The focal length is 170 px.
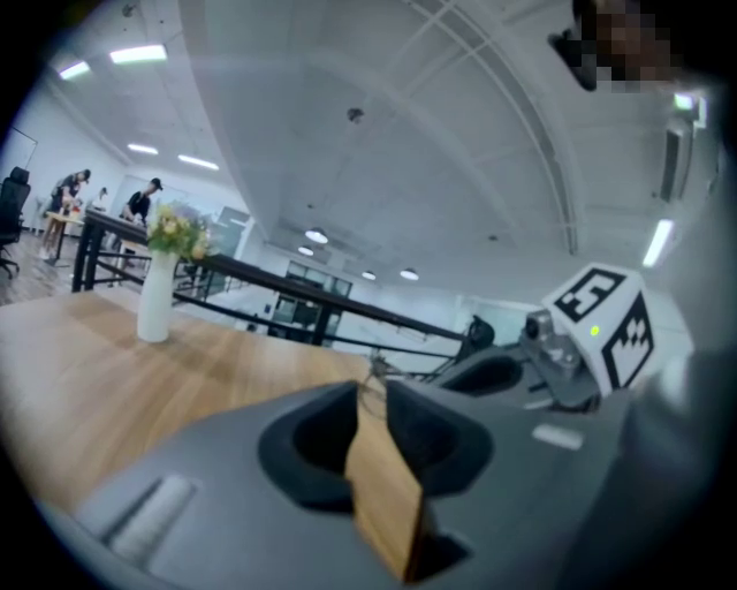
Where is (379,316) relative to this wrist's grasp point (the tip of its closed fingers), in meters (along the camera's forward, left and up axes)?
(0.933, -0.044, -0.081)

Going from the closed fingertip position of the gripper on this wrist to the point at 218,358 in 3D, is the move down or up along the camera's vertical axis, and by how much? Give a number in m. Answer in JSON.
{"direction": "down", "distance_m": 0.119}

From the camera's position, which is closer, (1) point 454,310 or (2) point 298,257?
(1) point 454,310

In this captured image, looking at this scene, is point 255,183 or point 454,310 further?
point 454,310

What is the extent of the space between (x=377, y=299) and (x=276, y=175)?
543.7cm

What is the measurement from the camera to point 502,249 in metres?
3.891

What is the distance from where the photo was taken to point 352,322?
7.660 m

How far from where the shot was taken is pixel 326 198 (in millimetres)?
3849

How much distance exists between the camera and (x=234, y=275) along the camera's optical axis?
655mm

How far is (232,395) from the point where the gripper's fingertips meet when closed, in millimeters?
367

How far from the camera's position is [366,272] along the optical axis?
689.1 centimetres

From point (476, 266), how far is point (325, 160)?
497.5 centimetres

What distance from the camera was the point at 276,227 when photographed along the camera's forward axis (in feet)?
17.825

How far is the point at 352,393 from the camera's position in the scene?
93mm

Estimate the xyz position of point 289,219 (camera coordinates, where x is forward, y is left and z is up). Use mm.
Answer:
(4954, 2566, 2364)

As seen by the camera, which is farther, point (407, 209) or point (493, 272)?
point (493, 272)

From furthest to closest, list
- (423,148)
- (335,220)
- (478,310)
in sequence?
(478,310), (335,220), (423,148)

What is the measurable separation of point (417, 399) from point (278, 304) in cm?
710.4

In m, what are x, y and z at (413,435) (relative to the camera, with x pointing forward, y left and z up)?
(0.068, -0.020, -0.067)

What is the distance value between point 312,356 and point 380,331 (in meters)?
6.544

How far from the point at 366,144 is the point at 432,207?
1.859 meters

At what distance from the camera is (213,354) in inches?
14.37

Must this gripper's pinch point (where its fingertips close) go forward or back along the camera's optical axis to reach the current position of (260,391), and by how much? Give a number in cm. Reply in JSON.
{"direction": "forward", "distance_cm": 21.7}

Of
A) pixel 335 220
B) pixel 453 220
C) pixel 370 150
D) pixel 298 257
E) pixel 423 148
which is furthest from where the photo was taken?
pixel 298 257

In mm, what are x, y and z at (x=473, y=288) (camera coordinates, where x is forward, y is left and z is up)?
(5938, -3845, 206)

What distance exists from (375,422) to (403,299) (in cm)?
654.0

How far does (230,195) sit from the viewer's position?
354.7cm
